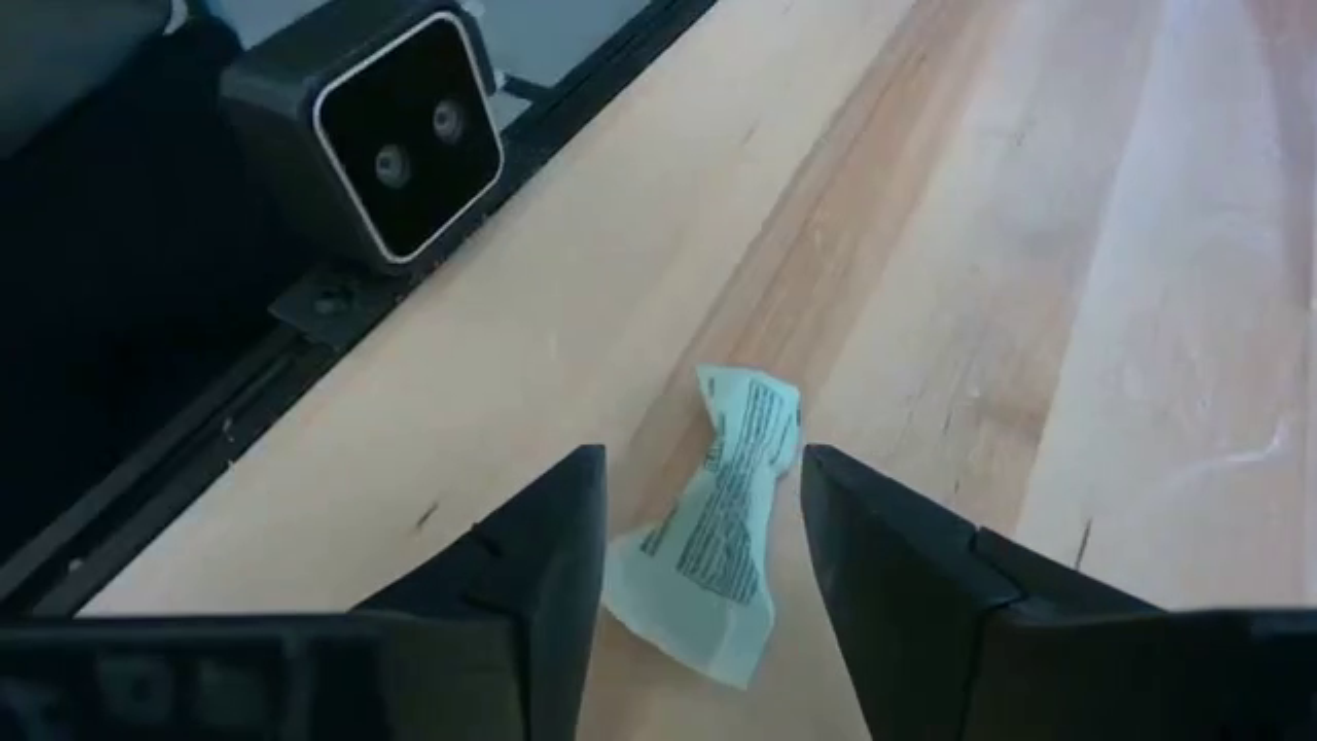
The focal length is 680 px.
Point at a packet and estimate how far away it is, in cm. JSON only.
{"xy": [721, 523], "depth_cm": 11.4}
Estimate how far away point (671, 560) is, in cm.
11.1
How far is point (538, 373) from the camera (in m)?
0.148
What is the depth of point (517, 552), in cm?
7.0
